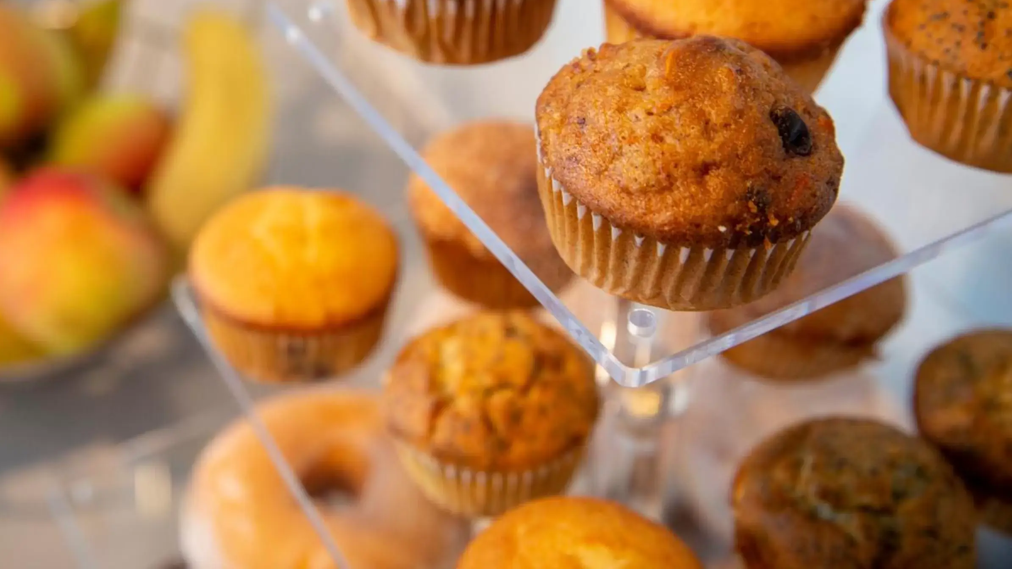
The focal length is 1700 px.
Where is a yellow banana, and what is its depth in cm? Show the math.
Location: (214, 129)
Opposite edges: (181, 250), (239, 22)
Size in the image = √((239 - 181)² + (250 - 22)²) = 235 px
Physical size ≈ 11.3 cm
Distance = focal length · physical size / size in the image = 1700 · 11.3 / 235 = 81.7 cm
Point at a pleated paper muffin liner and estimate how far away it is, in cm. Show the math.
Location: (661, 260)
Opposite edges: (550, 230), (776, 286)
Size in the image = √((776 - 550)² + (286 - 230)²) = 233 px
Physical size ≈ 6.0 cm
Distance = focal length · physical size / size in the image = 1700 · 6.0 / 233 = 43.8 cm
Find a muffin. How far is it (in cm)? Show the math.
Location: (682, 169)
Opposite edges: (537, 139), (834, 199)
Size in the image = √((834 - 537)² + (199 - 139)²) = 303 px
Physical size ≈ 7.7 cm
Distance = focal length · physical size / size in the image = 1700 · 7.7 / 303 = 43.2 cm
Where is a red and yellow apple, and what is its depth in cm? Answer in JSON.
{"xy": [70, 260], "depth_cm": 70.2}
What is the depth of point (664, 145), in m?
0.429
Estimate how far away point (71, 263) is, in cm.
70.2
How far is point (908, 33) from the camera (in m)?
0.483
